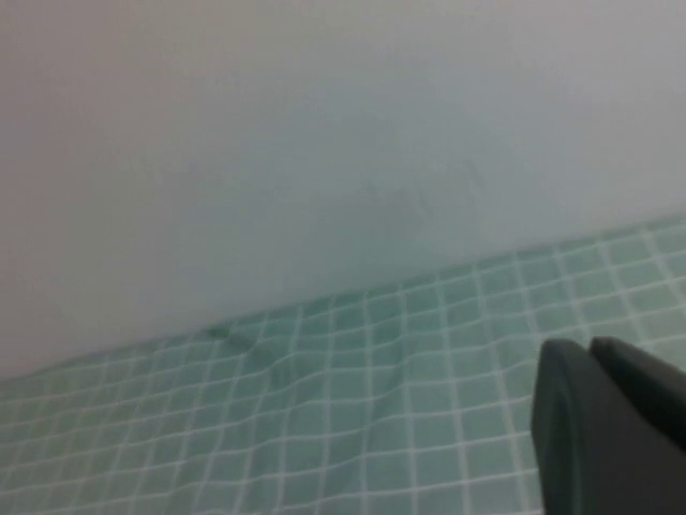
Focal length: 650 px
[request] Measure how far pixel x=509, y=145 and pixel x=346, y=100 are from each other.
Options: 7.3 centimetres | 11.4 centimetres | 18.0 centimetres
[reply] 18.0 centimetres
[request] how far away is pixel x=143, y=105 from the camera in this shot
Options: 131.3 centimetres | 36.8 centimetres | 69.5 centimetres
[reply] 69.5 centimetres
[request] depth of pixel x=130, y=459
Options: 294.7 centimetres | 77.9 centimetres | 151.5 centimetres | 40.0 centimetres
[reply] 77.9 centimetres
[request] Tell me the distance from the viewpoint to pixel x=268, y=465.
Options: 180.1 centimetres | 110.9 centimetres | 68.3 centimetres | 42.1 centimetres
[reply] 68.3 centimetres
